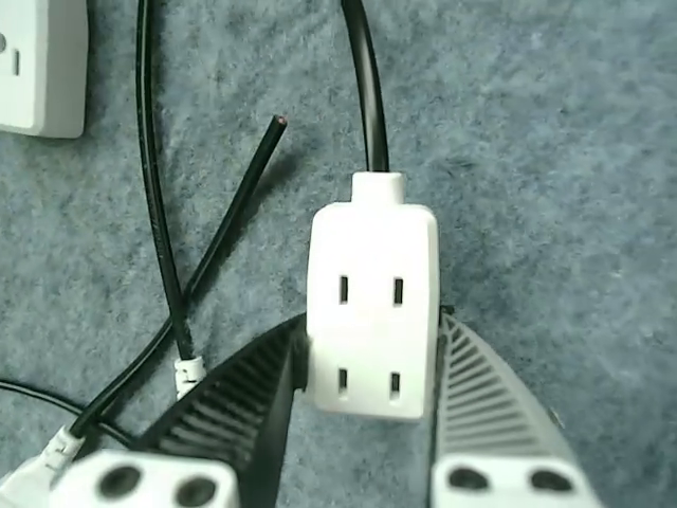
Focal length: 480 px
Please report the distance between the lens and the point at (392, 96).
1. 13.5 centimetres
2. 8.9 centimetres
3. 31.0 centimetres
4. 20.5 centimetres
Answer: 1
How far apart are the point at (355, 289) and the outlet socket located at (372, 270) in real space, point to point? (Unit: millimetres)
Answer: 6 millimetres
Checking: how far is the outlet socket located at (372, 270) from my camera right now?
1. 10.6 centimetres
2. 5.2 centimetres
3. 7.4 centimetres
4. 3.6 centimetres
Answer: 1
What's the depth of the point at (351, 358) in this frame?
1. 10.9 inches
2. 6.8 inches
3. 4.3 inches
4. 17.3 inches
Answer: 3
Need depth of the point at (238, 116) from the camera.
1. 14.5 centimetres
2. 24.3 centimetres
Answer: 1
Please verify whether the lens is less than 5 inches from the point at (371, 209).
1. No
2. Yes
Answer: 2
